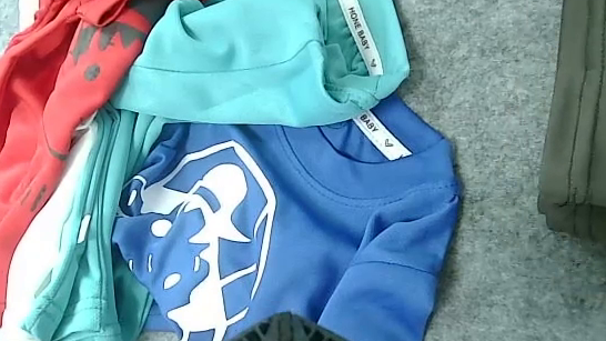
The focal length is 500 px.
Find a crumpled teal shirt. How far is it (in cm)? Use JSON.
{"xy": [245, 62], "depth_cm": 27.1}
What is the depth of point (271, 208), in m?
0.26
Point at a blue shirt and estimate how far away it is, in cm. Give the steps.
Position in the image: (345, 224)
Edge pixels: (121, 207), (447, 246)
Apparent size = √((447 - 121)² + (246 - 207)²) = 328 px
Real size ≈ 18.4 cm
Depth = focal length × real size / apparent size = 500 × 18.4 / 328 = 28.0 cm
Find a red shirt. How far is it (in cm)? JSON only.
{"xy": [31, 130], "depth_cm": 32.0}
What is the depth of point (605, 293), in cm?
22.3
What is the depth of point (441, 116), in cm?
26.3
